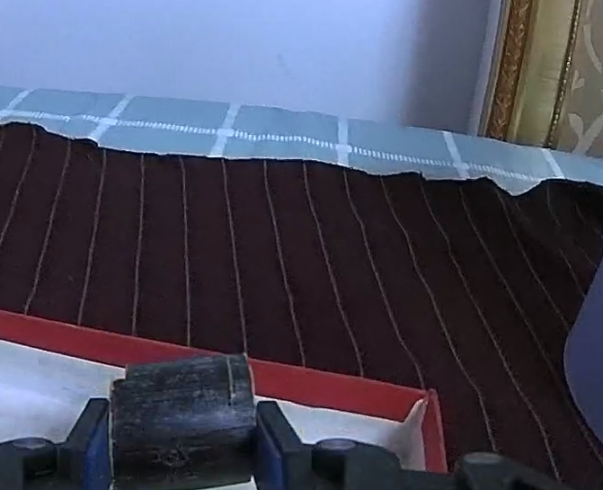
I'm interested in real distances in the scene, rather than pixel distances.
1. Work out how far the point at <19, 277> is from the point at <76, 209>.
roughly 7.0 cm
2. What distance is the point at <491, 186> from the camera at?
Close to 42.8 cm.
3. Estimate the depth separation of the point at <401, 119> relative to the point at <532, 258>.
37.8 cm farther.
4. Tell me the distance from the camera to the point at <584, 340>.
Roughly 29.0 cm from the viewpoint.
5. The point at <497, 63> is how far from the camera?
Approximately 60.4 cm.
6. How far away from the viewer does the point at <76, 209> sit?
Somewhere near 36.4 cm.
